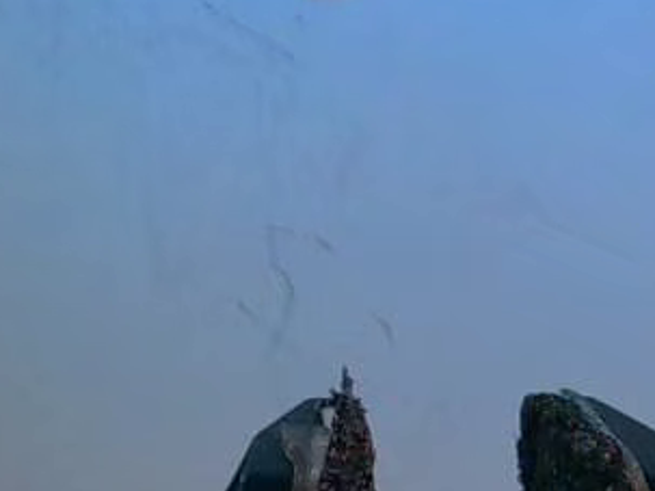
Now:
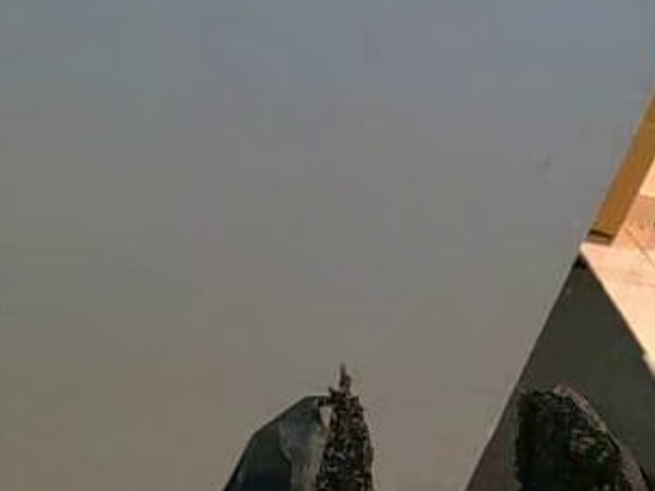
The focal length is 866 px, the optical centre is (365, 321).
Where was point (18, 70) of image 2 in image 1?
out of view
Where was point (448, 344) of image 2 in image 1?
out of view
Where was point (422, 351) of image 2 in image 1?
out of view
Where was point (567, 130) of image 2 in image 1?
out of view
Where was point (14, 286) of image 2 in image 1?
out of view
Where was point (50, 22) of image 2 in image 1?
out of view
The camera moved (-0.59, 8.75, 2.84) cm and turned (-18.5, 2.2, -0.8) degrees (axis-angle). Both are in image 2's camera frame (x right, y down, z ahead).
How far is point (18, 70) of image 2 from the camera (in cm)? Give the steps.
In image 1: out of view, so can't triangulate
Estimated depth ≈ 25.3 cm
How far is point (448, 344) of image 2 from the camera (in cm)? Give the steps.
In image 1: out of view, so can't triangulate
Estimated depth ≈ 33.4 cm
